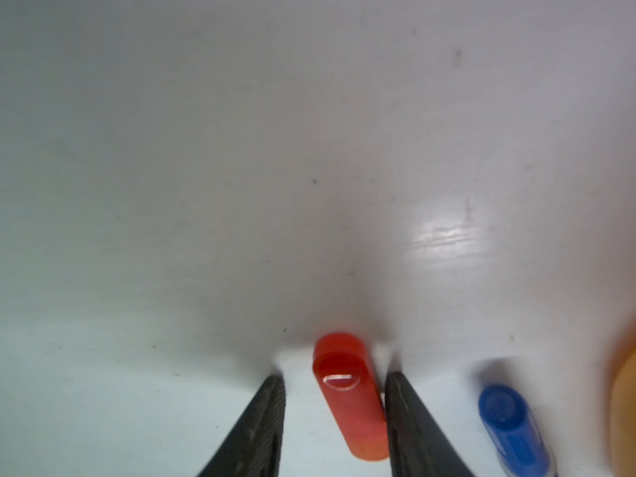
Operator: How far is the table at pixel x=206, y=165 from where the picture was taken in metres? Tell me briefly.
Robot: 0.061 m, roughly.
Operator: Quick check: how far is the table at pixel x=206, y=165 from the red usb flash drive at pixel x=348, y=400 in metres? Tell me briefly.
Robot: Just about 0.074 m.
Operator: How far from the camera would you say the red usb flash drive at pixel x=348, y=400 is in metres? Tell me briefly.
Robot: Around 0.083 m.
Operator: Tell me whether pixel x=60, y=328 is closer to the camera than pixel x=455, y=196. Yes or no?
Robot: No.
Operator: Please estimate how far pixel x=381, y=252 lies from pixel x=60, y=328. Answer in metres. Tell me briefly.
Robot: Around 0.102 m.
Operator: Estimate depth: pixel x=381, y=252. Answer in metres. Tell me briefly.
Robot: Its depth is about 0.068 m.
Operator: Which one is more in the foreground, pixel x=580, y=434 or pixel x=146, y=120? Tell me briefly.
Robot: Pixel x=146, y=120 sits closer.
